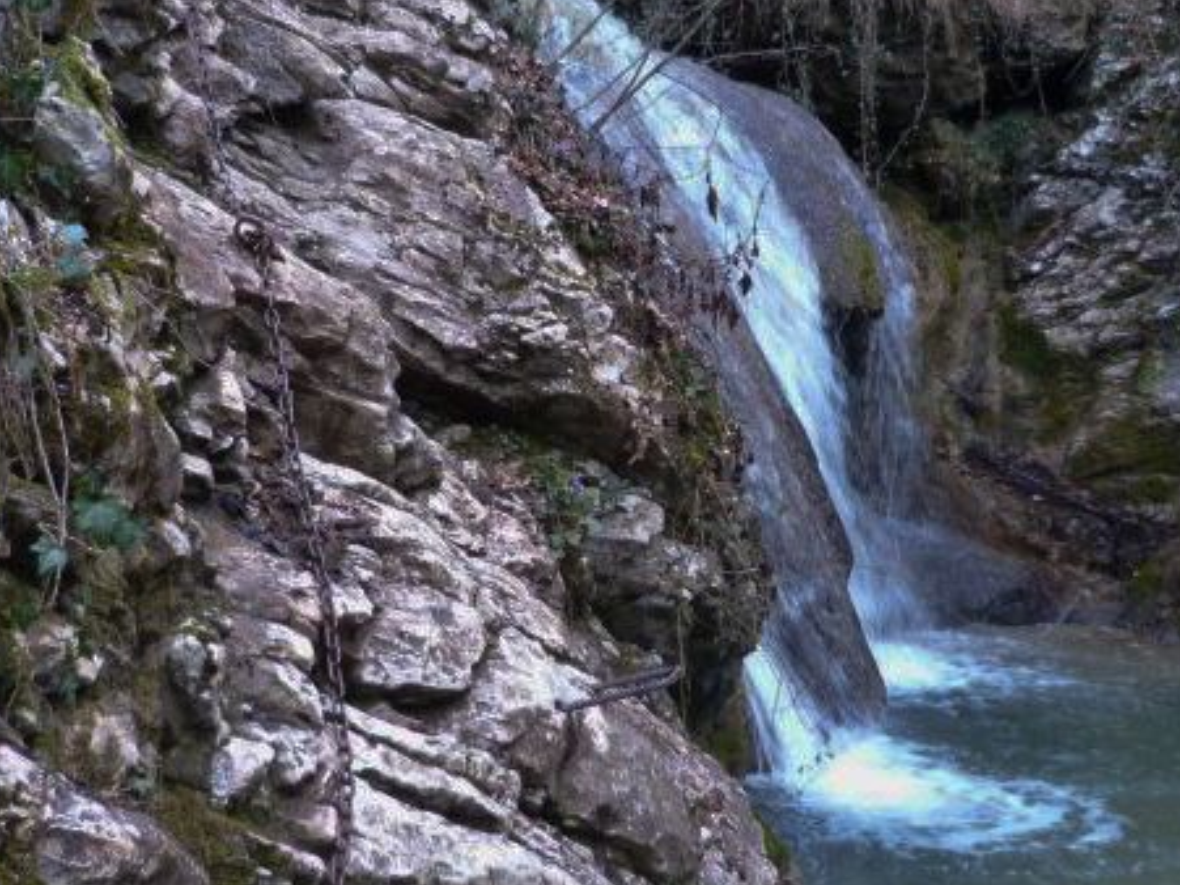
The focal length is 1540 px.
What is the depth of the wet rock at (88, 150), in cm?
287.7
